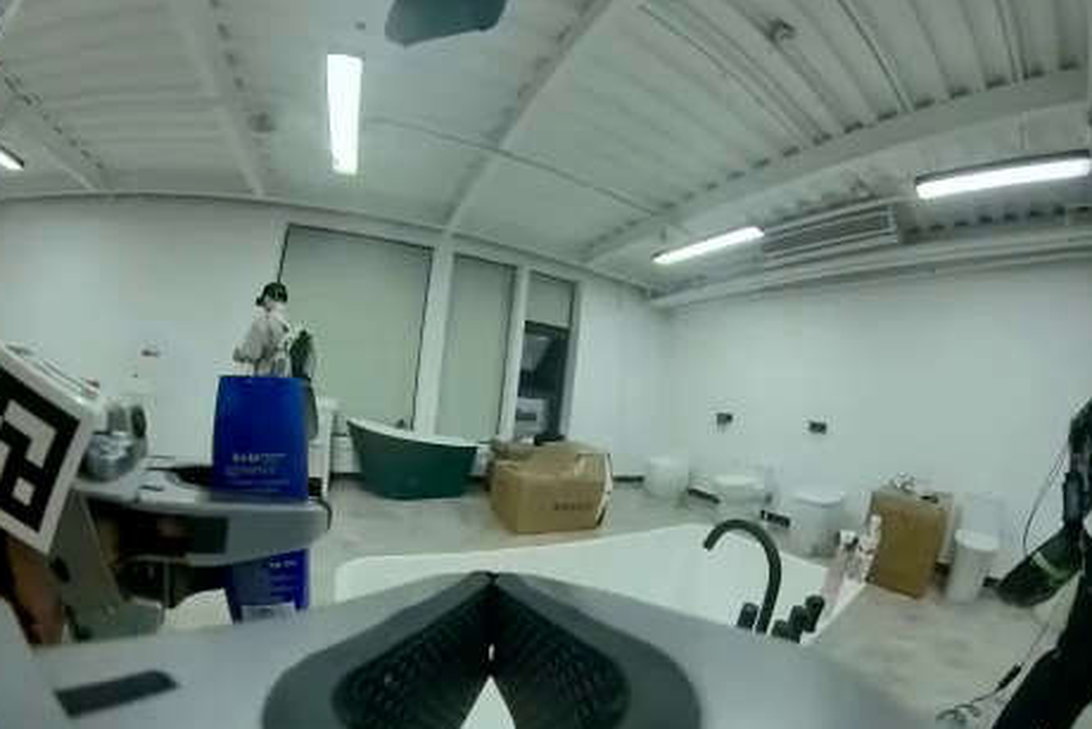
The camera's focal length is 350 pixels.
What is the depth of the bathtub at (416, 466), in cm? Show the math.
True size ≈ 106.0 cm
Edges: (358, 455), (469, 477)
Apparent size = √((469 − 358)² + (477 − 455)²) = 113 px
Distance = focal length × true size ÷ apparent size = 350 × 106.0 ÷ 113 = 328.3 cm
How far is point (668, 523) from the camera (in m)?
3.131
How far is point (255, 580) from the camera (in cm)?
16.1
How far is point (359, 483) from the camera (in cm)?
340.8
